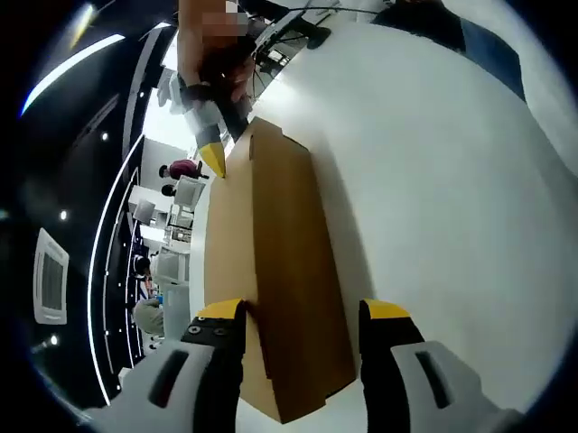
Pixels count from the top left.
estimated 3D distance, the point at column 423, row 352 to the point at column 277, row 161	8.0 inches
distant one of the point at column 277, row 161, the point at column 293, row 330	The point at column 277, row 161
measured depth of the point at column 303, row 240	6.9 inches
